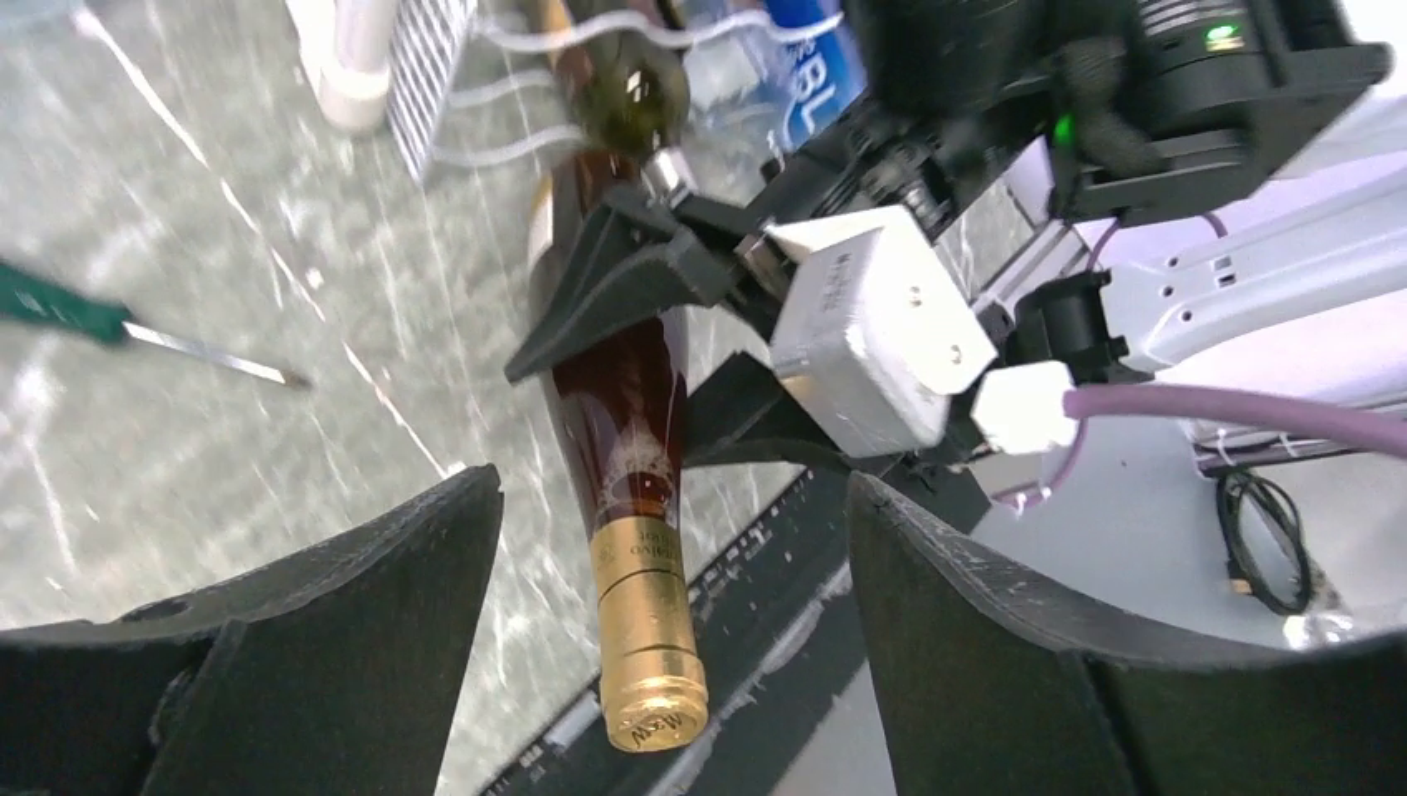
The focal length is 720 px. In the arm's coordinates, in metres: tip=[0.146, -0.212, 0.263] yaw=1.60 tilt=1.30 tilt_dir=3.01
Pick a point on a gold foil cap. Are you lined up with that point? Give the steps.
Gold foil cap: at (652, 667)
Spot straight below the gripper: (434, 593)
Error right in the image ≈ 0.024 m
Error up in the image ≈ -0.035 m
Image right, in the arm's axes = (cos(yaw), sin(yaw)) = (cos(1.60), sin(1.60)) = (-0.029, 1.000)
Image up, in the arm's axes = (-sin(yaw), cos(yaw)) = (-1.000, -0.029)
Move = error right × image right + error up × image up = 0.024 × (-0.029, 1.000) + (-0.035) × (-1.000, -0.029) = (0.034, 0.025) m
New position = tip + move = (0.146, -0.212) + (0.034, 0.025) = (0.180, -0.187) m
Distance to move = √(0.034² + 0.025²) = 0.042 m
Lined up (within 0.02 m)? 0.042 ≥ 0.02, so no
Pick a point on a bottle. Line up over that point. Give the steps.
Bottle: at (618, 390)
Spot straight below the gripper: (434, 593)
Error right in the image ≈ 0.027 m
Error up in the image ≈ 0.061 m
Image right, in the arm's axes = (cos(yaw), sin(yaw)) = (cos(1.60), sin(1.60)) = (-0.029, 1.000)
Image up, in the arm's axes = (-sin(yaw), cos(yaw)) = (-1.000, -0.029)
Move = error right × image right + error up × image up = 0.027 × (-0.029, 1.000) + 0.061 × (-1.000, -0.029) = (-0.062, 0.025) m
New position = tip + move = (0.146, -0.212) + (-0.062, 0.025) = (0.084, -0.187) m
Distance to move = √((-0.062)² + 0.025²) = 0.067 m
Lined up already (within 0.02 m)? 0.067 ≥ 0.02, so no
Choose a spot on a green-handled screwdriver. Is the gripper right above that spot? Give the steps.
Green-handled screwdriver: at (42, 302)
Spot straight below the gripper: (434, 593)
Error right in the image ≈ -0.176 m
Error up in the image ≈ 0.105 m
Image right, in the arm's axes = (cos(yaw), sin(yaw)) = (cos(1.60), sin(1.60)) = (-0.029, 1.000)
Image up, in the arm's axes = (-sin(yaw), cos(yaw)) = (-1.000, -0.029)
Move = error right × image right + error up × image up = -0.176 × (-0.029, 1.000) + 0.105 × (-1.000, -0.029) = (-0.100, -0.179) m
New position = tip + move = (0.146, -0.212) + (-0.100, -0.179) = (0.046, -0.391) m
Distance to move = √((-0.100)² + (-0.179)²) = 0.205 m
Lined up (within 0.02 m)? 0.205 ≥ 0.02, so no
